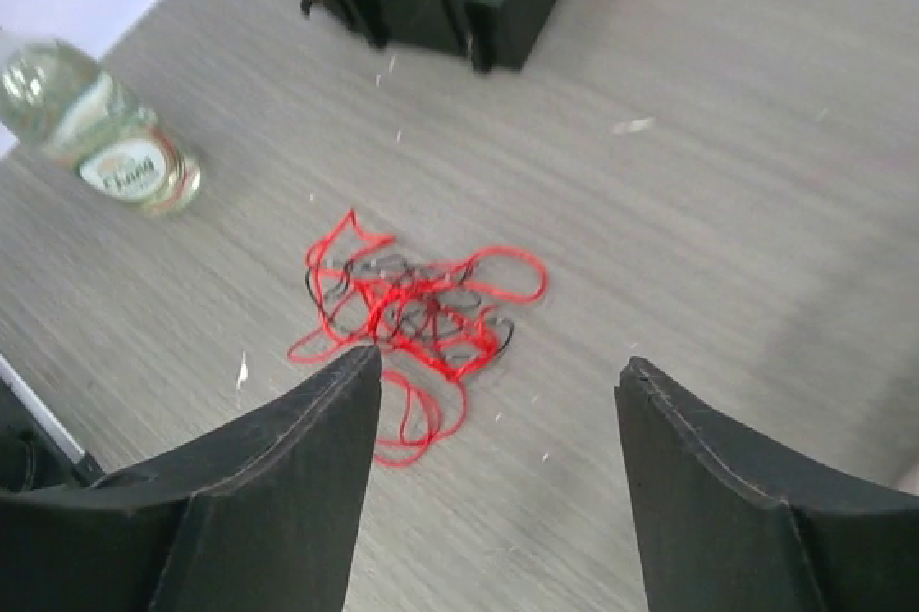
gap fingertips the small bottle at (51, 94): 35.6 cm.
